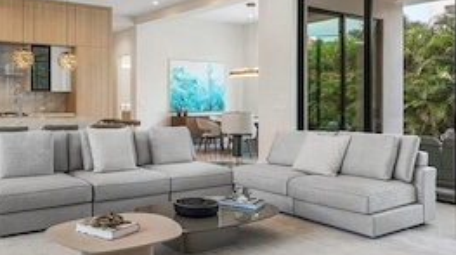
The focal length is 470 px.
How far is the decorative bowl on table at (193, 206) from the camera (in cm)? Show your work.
Edge pixels: (173, 207), (219, 207)
True size ≈ 37.8 cm
Apparent size = 219 - 173 = 46 px
Depth = focal length × true size / apparent size = 470 × 37.8 / 46 = 386.2 cm
